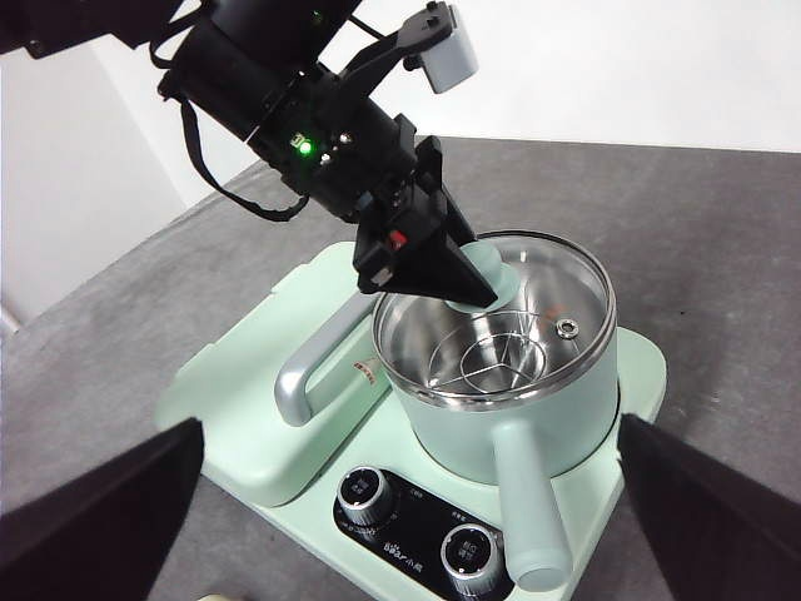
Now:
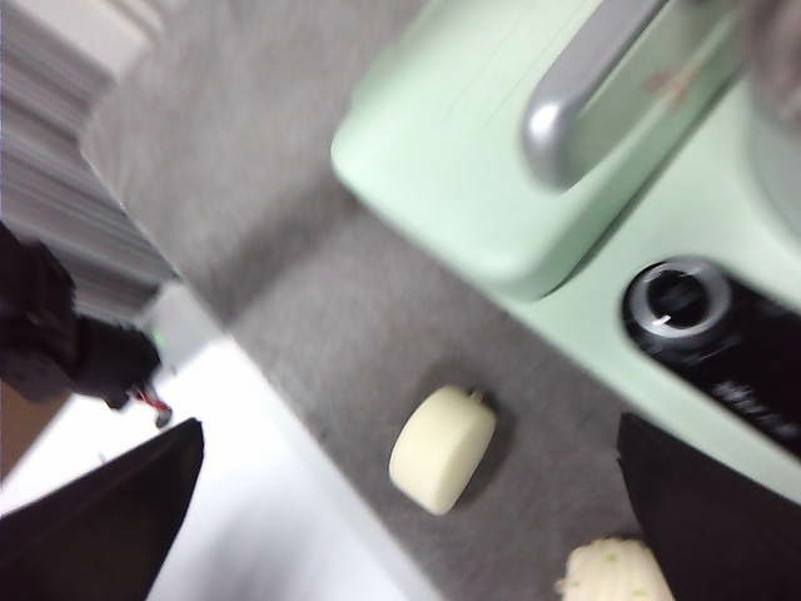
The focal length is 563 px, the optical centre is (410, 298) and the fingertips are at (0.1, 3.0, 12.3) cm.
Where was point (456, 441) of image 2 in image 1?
out of view
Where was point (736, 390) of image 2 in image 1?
[392, 547]
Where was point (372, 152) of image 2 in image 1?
[185, 409]
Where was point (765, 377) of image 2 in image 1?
[409, 536]
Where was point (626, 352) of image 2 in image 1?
[333, 533]
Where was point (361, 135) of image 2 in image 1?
[177, 403]
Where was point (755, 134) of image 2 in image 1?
[401, 395]
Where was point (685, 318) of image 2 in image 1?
[363, 498]
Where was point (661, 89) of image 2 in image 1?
[360, 370]
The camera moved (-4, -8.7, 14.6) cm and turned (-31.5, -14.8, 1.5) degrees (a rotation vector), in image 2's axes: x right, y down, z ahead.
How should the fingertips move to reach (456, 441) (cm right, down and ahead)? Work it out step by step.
In image 1: out of view, so can't triangulate
Depth ~ 29.3 cm
Right of the camera = (x - centre x) * depth / focal length = (456 - 410) * 29.3 / 563 = 2.4 cm
Down from the camera = (y - centre y) * depth / focal length = (441 - 298) * 29.3 / 563 = 7.4 cm
From the fingertips = (right, down, depth) - fingertips = (2.4, 7.4, 29.3) - (0.1, 3.0, 12.3) = (2.3, 4.4, 17.0) cm
Between the fingers? no
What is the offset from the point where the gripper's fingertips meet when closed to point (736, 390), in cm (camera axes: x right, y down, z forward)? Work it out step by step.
In image 1: (392, 547)
Lens distortion: small
Without the rotation = (392, 547) rotated by (31.5, 14.8, -1.5) degrees = (541, 221)
Shift in x = 541 - 736 = -195 px
Pixels from centre = 541 - 410 = 131 px
Depth = (focal length * move right - pixels from centre * move ahead) / shift = (563 * (-4) - 131 * 14.6) / (-195) = (-2252 - 1912.6) / (-195) = -4164.6 / (-195) = 21.4 cm
Right of the camera ~ 12.3 cm
Down from the camera ~ 3.4 cm
From the fingertips = (right, down, depth) - fingertips = (12.3, 3.4, 21.4) - (0.1, 3.0, 12.3) = (12.2, 0.4, 9.1) cm
Between the fingers? no
